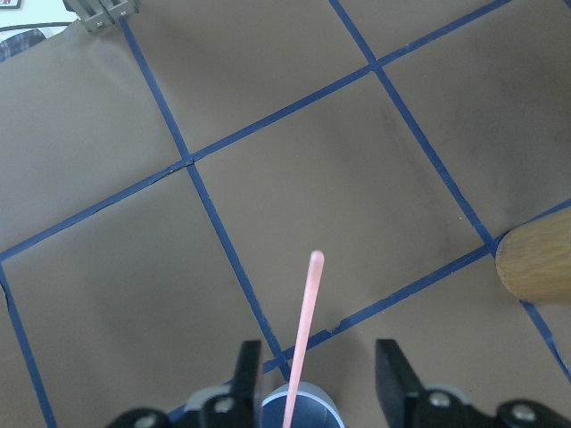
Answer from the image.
**Question:** Still short of the cylinder after the jaws advance 9 cm straight ahead? Write 1 for yes and 0 for no.
**Answer:** 1

**Question:** Which way is the cylinder from the gripper, left or right? Tell me briefly.
**Answer:** Right, no doubt.

**Question:** For the cylinder, give the up-or-down offset from the gripper's boresight in the wrist image. Measure in centimeters. Answer in a sentence.
**Answer:** It's 0.3 cm up.

